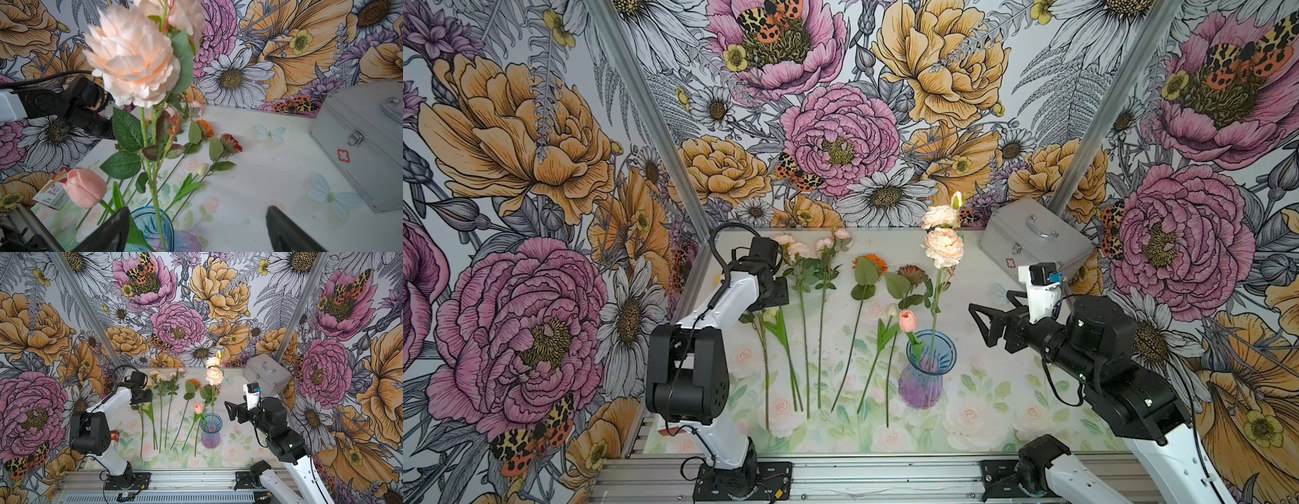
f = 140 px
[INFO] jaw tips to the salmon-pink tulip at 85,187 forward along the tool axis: 0.051 m
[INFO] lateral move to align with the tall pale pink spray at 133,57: 0.045 m left
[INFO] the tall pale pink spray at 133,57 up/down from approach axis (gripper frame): 0.087 m up
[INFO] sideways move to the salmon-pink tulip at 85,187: 0.126 m left
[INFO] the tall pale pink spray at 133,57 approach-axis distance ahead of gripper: 0.045 m
